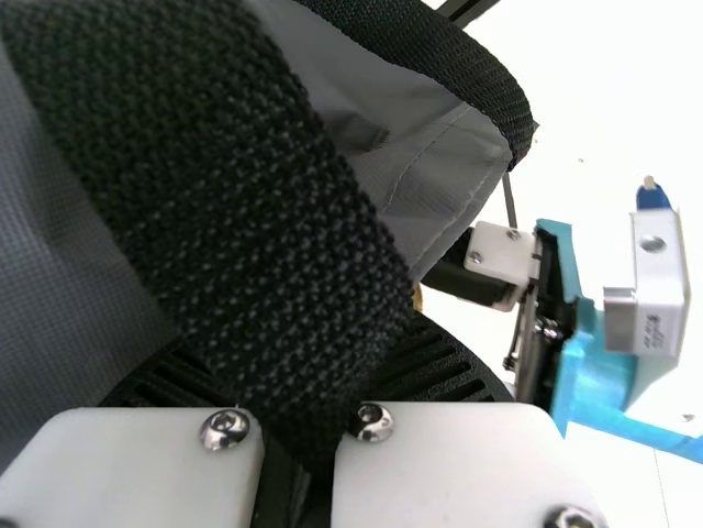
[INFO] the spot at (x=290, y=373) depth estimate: 6.9 cm
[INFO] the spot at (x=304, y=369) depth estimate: 6.9 cm
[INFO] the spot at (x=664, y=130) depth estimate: 63.3 cm
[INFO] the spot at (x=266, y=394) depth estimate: 6.9 cm
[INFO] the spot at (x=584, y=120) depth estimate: 59.3 cm
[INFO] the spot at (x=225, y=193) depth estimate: 6.9 cm
